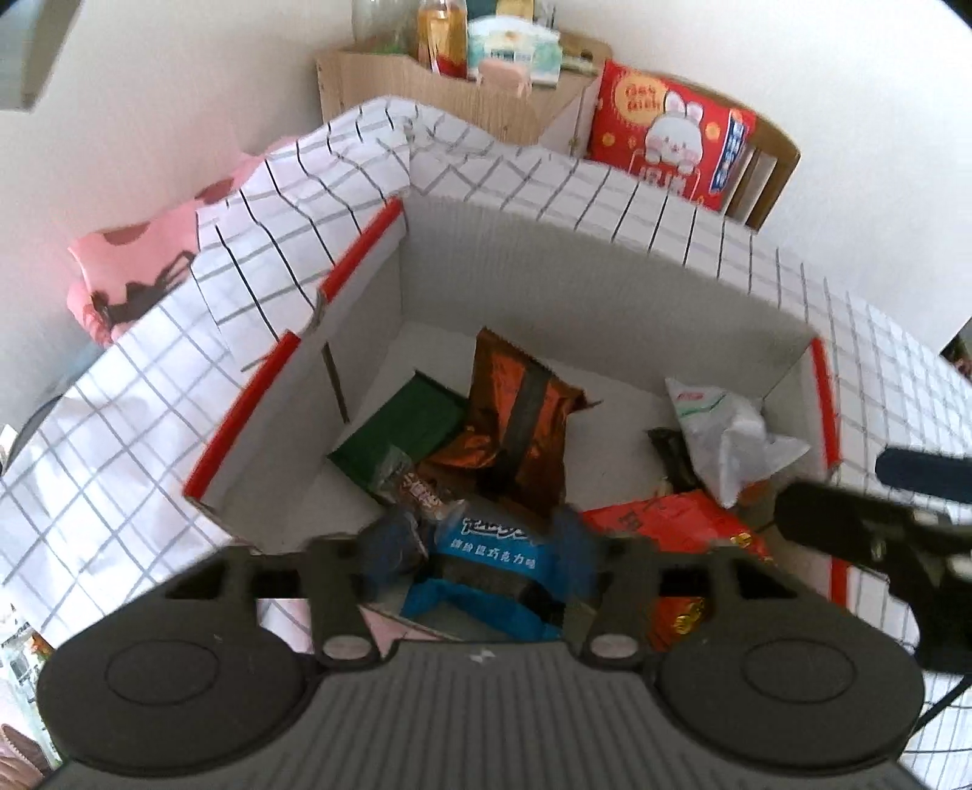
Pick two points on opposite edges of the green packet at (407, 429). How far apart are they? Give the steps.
Actual size ≈ 8.3 cm
Edges: (353, 482), (450, 389)
Apparent size = √((450 − 353)² + (482 − 389)²) = 134 px
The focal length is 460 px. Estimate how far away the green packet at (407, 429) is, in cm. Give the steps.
Distance from the camera = focal length × actual size / apparent size = 460 × 8.3 / 134 = 28.5 cm
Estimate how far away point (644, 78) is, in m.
0.72
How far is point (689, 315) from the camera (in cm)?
25.2
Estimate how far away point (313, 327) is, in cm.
20.0
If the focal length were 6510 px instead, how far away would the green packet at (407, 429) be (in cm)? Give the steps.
Distance from the camera = focal length × actual size / apparent size = 6510 × 8.3 / 134 = 403.2 cm
